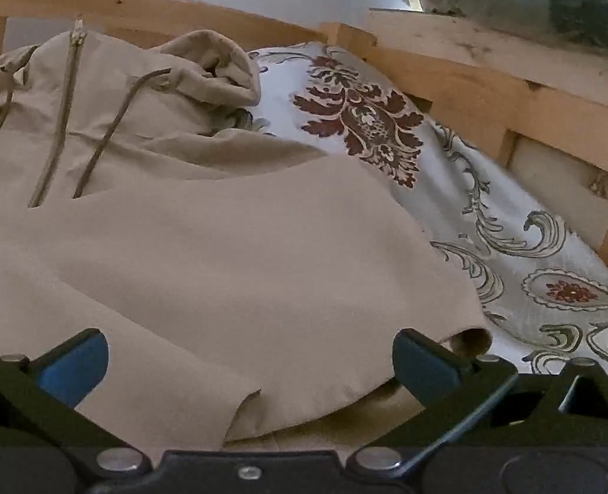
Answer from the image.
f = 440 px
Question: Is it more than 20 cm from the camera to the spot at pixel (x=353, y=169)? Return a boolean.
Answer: true

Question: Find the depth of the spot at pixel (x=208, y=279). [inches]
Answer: It's roughly 9.9 in from the lens.

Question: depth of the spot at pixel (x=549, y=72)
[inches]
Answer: The camera is 14.9 in from the spot at pixel (x=549, y=72).

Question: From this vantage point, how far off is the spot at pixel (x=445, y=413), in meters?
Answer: Somewhere near 0.072 m.

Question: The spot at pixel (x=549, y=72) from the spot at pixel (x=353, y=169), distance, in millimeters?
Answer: 247 mm

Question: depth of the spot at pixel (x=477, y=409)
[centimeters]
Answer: Somewhere near 7.2 cm.

